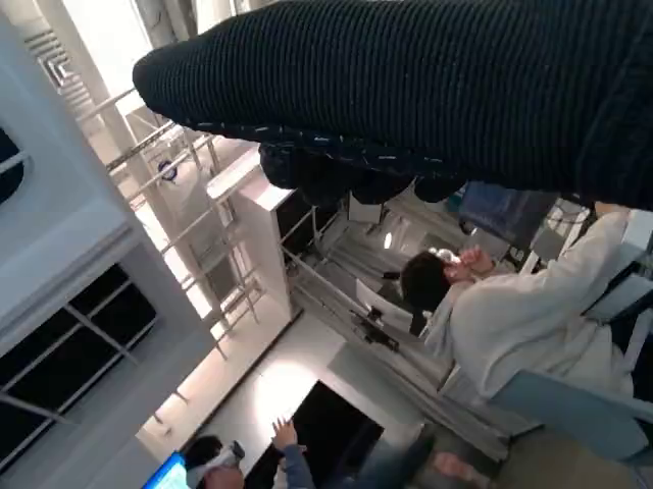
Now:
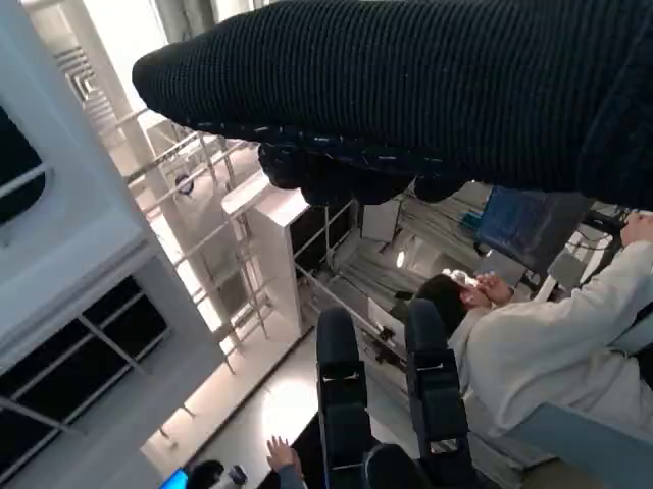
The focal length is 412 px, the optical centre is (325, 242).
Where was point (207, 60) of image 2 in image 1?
on the gripper
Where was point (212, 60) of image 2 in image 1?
on the gripper
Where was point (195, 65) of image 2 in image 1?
on the gripper
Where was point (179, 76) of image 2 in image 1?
on the gripper
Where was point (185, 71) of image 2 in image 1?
on the gripper
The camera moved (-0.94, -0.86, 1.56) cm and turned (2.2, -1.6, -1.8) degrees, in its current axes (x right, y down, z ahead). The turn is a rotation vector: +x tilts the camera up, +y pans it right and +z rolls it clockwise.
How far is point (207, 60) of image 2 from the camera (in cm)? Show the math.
Match in image 1: it moves with the camera, so can't triangulate
Depth ≈ 7.7 cm
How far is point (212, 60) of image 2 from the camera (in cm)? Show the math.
Match in image 1: it moves with the camera, so can't triangulate
Depth ≈ 7.6 cm
